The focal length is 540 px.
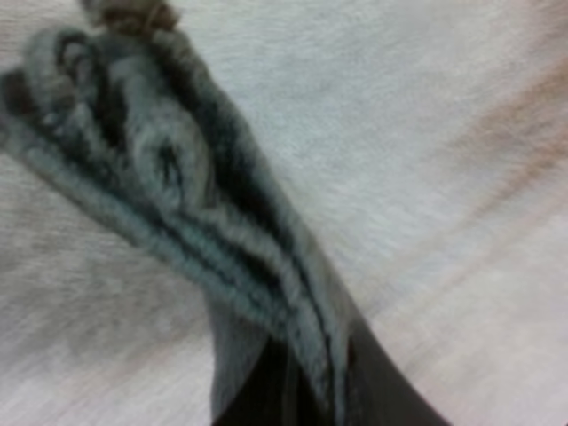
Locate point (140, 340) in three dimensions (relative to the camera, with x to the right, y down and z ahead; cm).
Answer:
(-7.0, 5.3, 24.7)

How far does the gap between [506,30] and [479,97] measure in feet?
0.149

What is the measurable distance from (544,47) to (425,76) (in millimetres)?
95

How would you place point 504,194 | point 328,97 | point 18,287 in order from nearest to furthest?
1. point 18,287
2. point 328,97
3. point 504,194

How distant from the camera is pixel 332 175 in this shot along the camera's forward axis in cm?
28.1

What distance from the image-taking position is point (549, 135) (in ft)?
1.129

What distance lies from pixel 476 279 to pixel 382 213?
78 mm

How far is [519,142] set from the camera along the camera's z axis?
1.095 ft

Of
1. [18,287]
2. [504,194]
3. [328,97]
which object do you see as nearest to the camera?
[18,287]

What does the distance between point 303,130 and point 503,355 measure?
0.622 ft

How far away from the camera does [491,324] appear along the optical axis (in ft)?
1.087

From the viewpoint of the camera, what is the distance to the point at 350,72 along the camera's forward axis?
282mm

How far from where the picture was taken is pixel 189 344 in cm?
25.6

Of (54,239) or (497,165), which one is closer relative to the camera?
(54,239)

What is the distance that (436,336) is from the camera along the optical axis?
31.5 cm

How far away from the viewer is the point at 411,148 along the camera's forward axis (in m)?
0.301

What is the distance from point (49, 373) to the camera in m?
0.233

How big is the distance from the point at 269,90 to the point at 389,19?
8.1 centimetres

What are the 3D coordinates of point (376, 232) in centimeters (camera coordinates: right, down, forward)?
(4.4, 0.5, 29.5)

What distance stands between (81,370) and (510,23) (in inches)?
11.90

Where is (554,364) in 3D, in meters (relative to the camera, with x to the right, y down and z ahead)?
(0.168, 0.092, 0.354)

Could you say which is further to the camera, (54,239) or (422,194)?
(422,194)

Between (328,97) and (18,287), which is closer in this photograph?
(18,287)
